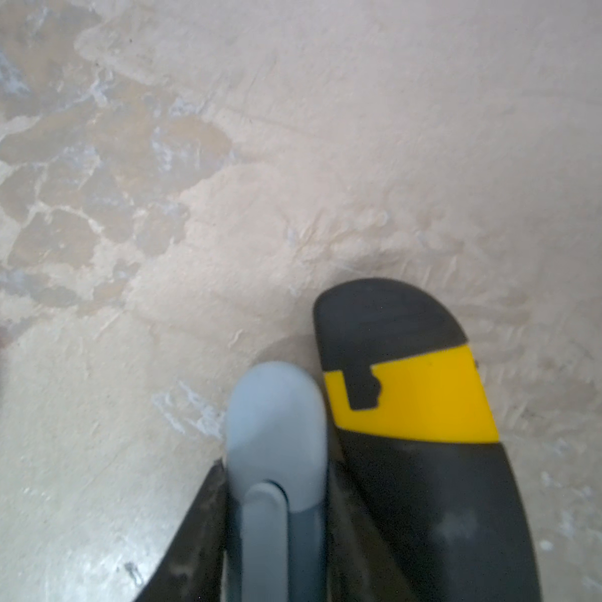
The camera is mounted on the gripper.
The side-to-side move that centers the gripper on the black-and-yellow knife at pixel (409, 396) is 1.3 in to the right.
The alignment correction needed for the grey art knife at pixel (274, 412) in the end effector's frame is 0.0 in to the left and 0.9 in up.
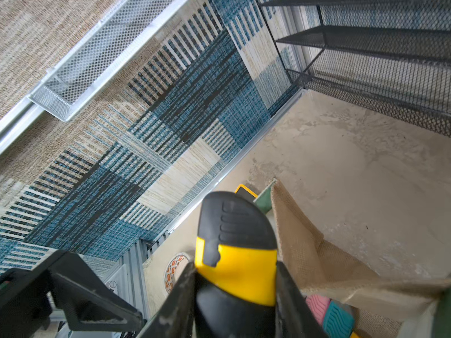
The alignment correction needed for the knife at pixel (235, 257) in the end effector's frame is 0.0 in to the right and 0.9 in up.
